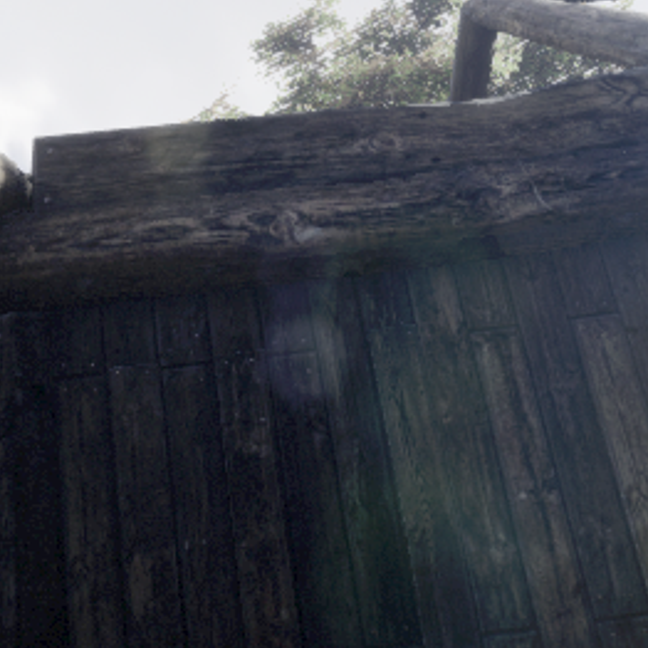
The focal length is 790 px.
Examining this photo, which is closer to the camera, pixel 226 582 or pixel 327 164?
pixel 226 582

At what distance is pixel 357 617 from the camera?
348 centimetres

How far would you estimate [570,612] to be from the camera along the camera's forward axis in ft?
11.8

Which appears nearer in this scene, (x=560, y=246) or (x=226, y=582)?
(x=226, y=582)

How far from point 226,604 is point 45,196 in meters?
1.98

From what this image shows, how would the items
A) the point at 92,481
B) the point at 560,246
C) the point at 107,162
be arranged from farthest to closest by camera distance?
the point at 560,246
the point at 107,162
the point at 92,481

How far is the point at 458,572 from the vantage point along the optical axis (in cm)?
355

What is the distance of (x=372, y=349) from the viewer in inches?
145

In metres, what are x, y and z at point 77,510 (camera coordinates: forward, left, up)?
(3.40, 1.07, -0.79)

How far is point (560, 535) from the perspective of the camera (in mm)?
3645

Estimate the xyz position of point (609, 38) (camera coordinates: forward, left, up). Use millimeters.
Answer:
(6401, -2253, 2304)

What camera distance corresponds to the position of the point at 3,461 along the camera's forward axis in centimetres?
329

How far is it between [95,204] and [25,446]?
1.14m

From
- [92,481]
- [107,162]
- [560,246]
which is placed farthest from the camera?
[560,246]

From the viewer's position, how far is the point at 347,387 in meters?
3.66

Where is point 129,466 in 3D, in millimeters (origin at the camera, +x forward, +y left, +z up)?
(3440, 852, -603)

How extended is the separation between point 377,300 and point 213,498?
116 cm

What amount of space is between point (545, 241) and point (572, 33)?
392 centimetres

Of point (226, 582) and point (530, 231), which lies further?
point (530, 231)

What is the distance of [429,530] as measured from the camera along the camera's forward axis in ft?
11.7

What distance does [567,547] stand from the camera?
11.9ft

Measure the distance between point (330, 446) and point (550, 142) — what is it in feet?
5.99

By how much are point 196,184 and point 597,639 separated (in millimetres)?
2593
